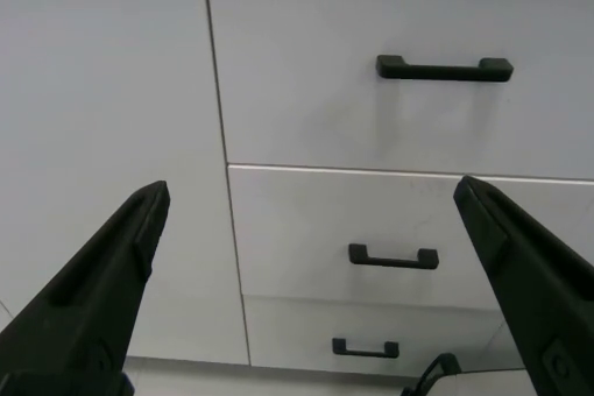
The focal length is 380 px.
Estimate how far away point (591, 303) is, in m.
0.08
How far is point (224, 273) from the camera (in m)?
0.49
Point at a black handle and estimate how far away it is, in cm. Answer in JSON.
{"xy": [494, 69], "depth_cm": 29.4}
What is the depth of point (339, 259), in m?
0.47
